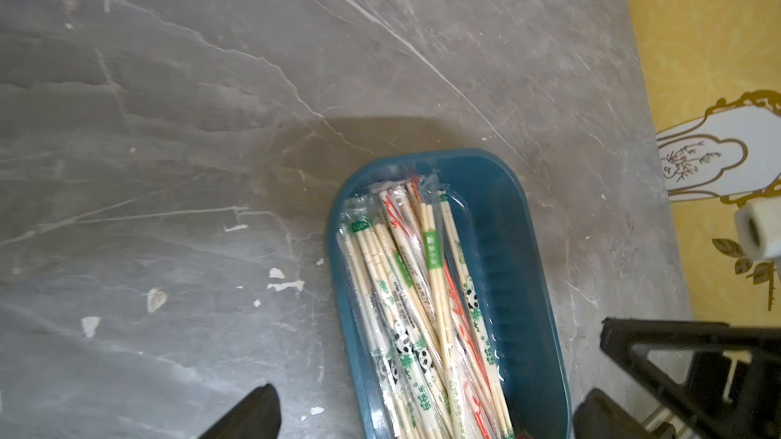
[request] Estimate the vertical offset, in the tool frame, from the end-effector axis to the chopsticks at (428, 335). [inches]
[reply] 4 in down.
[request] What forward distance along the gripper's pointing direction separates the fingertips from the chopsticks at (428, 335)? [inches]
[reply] 5 in.
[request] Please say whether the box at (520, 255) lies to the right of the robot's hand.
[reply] Yes.
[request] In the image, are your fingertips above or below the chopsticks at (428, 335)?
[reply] Below.
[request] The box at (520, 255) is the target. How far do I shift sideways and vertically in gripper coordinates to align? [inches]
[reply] 3 in right, then 2 in down.
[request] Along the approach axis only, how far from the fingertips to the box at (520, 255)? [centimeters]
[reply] 17 cm.
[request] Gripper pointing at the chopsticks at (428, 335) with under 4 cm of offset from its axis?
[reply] No.
